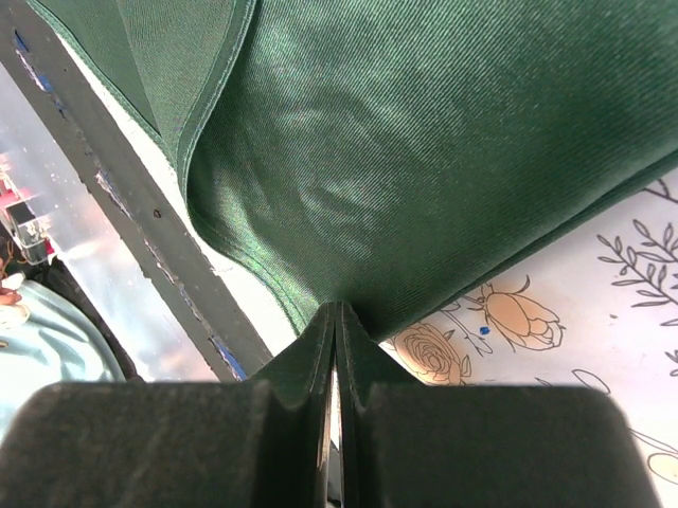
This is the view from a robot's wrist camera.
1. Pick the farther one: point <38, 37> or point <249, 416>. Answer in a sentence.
Of point <38, 37> and point <249, 416>, the camera is farther from point <38, 37>.
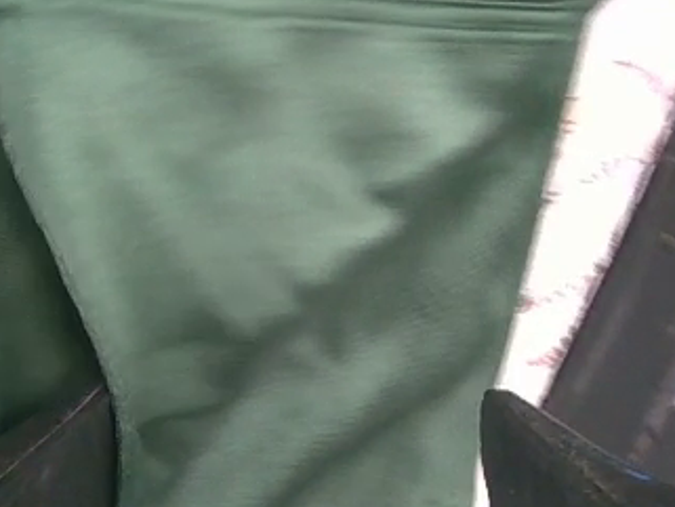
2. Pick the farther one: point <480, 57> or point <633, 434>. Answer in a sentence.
Of point <480, 57> and point <633, 434>, the camera is farther from point <633, 434>.
